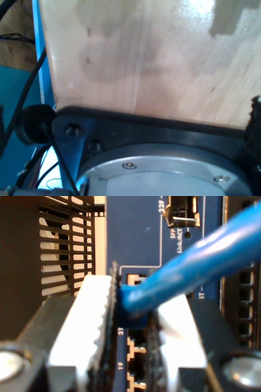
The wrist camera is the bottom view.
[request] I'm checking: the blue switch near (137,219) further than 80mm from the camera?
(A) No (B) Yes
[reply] (B) Yes
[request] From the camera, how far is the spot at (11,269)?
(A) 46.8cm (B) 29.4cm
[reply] (B) 29.4cm
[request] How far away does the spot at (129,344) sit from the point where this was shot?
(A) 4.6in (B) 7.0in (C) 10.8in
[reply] (A) 4.6in
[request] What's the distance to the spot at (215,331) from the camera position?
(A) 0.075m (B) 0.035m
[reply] (A) 0.075m
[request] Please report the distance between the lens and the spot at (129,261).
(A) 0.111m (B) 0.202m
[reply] (A) 0.111m
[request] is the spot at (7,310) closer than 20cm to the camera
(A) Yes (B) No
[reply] (B) No
